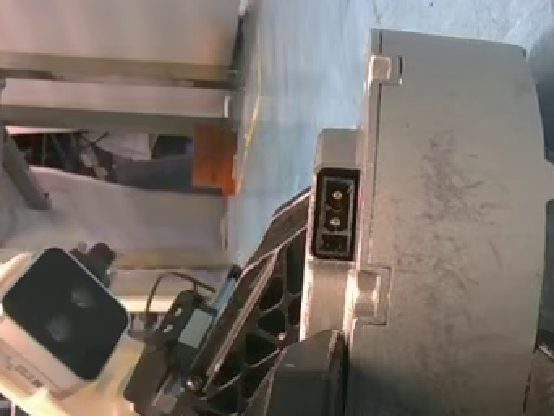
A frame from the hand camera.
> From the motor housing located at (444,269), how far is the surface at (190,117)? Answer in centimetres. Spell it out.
One hundred nine centimetres
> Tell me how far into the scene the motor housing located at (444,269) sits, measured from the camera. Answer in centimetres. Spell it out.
Nine centimetres
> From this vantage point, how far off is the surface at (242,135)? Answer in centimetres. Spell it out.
Ninety-five centimetres
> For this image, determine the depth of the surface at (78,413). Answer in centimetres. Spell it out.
Twenty-four centimetres
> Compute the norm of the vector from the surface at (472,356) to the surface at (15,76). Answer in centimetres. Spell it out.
One hundred five centimetres
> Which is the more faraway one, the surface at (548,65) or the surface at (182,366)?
The surface at (182,366)
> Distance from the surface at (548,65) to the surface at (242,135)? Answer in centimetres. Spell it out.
Eighty-three centimetres
